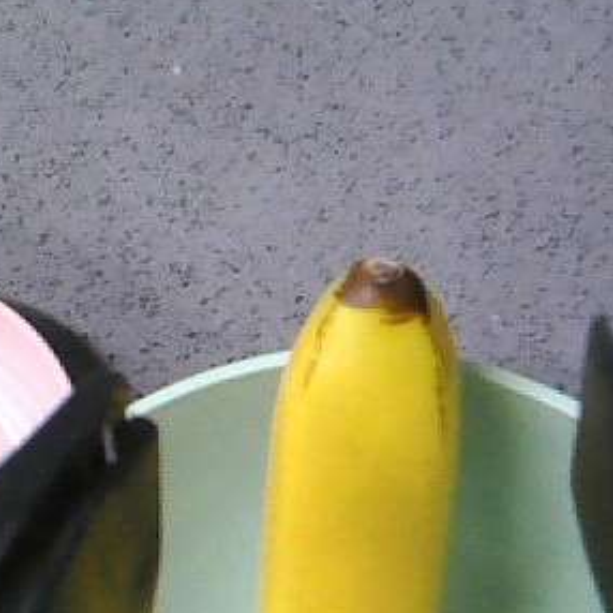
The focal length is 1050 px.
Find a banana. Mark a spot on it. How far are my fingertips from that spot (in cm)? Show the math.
Where the fingertips would meet: pixel (365, 442), depth ≈ 11.7 cm
Banana: pixel (367, 412), depth ≈ 19.1 cm
Forward = object depth - fingertip depth = 19.1 - 11.7 = 7.4 cm
Right of the fingertips ≈ 0.2 cm
Down from the fingertips ≈ 1.5 cm
Straight-line distance = √(forward² + right² + down²) = √(7.4² + 0.2² + 1.5²) = 7.6 cm
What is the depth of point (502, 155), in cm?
36.7
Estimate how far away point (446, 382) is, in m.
0.196
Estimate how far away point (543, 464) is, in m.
0.232
